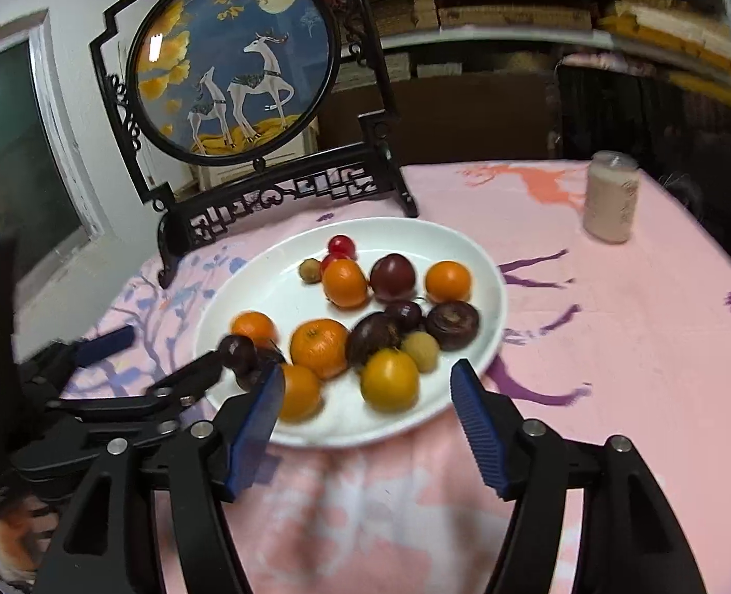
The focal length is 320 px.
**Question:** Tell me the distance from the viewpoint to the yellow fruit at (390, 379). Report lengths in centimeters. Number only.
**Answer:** 17.4

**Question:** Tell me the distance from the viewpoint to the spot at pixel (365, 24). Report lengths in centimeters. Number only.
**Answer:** 29.9

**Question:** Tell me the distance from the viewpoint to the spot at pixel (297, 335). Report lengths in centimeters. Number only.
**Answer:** 21.5

